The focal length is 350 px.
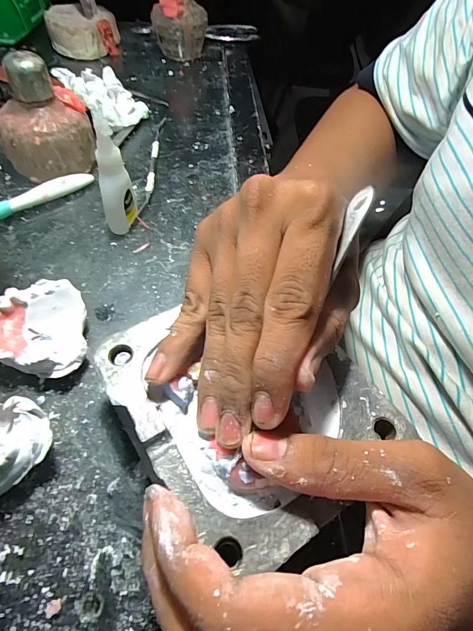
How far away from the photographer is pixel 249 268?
0.15 metres

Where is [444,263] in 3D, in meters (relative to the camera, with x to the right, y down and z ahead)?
(0.143, -0.036, 0.241)

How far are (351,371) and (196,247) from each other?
103 millimetres

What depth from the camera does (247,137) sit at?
39.4 cm

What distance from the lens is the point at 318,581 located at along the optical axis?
0.10m

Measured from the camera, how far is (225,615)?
0.320 feet

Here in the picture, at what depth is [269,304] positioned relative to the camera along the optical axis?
0.476 feet

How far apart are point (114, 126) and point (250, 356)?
330mm

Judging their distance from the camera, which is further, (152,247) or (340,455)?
(152,247)

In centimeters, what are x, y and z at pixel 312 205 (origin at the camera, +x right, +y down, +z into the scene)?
(3.1, -4.6, 14.5)

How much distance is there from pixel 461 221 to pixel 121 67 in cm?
48.0

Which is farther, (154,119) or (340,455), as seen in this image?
(154,119)

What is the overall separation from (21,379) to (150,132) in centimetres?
29.6

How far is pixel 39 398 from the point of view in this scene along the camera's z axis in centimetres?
20.2

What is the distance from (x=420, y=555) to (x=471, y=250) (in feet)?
0.60

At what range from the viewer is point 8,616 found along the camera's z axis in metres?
0.15

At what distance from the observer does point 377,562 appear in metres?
0.11

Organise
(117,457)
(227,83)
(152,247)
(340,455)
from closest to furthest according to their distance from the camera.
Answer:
(340,455) → (117,457) → (152,247) → (227,83)

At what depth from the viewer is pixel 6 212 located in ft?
0.92

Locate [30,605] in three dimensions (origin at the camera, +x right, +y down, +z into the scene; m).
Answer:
(-0.088, 0.124, 0.150)

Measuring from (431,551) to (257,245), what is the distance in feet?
0.40

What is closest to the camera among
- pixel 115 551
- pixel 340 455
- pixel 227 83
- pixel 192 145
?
pixel 340 455

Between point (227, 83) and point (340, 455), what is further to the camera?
point (227, 83)
